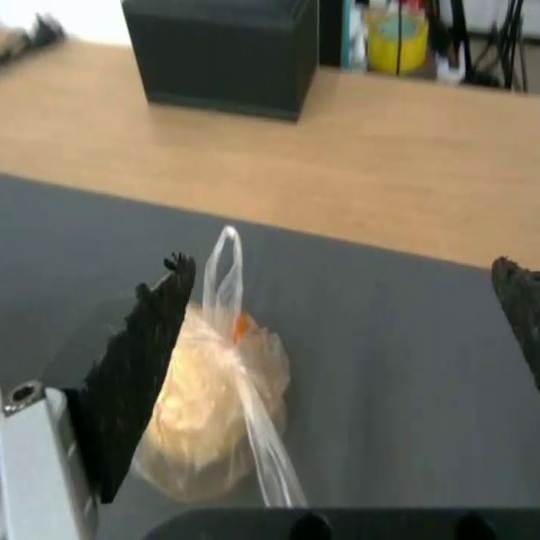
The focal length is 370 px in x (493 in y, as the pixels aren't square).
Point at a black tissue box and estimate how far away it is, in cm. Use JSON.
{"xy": [224, 53], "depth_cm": 42.1}
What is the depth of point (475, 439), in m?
0.258
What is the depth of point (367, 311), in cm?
31.1
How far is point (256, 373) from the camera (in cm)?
22.0
